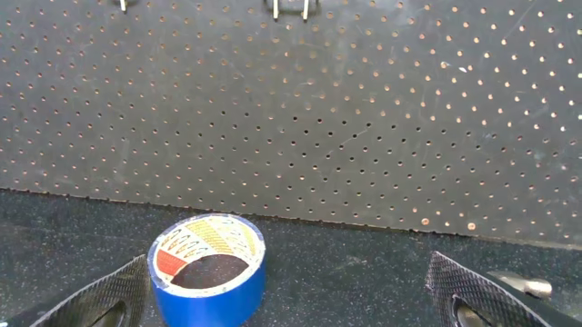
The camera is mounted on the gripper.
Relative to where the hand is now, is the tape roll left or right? Left
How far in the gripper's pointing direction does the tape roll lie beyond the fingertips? 14.3cm
